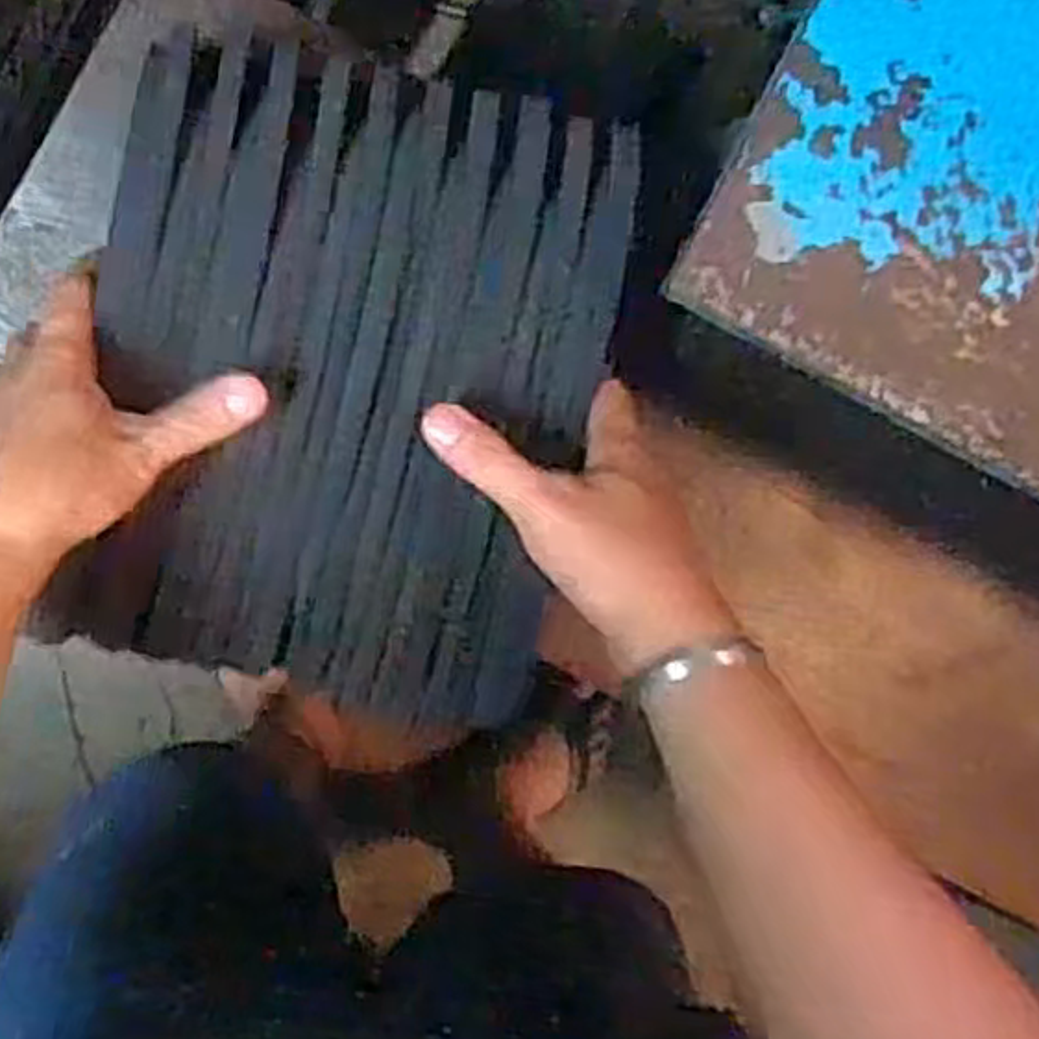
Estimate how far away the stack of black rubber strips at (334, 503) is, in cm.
55.2
